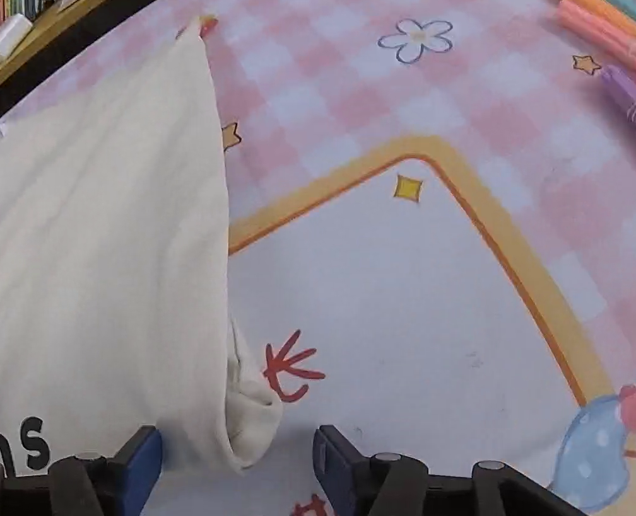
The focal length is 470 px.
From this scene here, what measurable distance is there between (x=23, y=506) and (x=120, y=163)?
17.8cm

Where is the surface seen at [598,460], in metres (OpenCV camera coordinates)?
(0.097, 0.061, 0.126)

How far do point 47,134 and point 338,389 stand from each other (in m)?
0.28

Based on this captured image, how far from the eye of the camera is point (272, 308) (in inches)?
7.50

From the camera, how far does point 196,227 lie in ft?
0.55

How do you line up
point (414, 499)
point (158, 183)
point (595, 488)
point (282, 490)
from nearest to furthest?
point (414, 499) → point (595, 488) → point (282, 490) → point (158, 183)

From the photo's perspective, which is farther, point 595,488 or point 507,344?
point 507,344

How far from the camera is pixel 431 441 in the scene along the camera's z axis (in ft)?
0.48

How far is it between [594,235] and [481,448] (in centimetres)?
9.2

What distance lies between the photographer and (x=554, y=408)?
0.456ft

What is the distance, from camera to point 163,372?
14.5cm

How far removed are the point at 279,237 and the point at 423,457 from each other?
0.11 m

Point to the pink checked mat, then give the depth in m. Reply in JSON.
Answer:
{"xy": [470, 258], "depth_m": 0.174}

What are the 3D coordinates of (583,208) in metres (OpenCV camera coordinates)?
(0.107, -0.023, 0.167)

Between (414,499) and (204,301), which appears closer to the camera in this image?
(414,499)

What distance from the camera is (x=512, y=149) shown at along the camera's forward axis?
18.9 centimetres

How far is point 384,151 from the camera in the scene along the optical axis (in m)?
0.21

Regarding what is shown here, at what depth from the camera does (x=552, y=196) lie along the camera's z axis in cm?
17.3
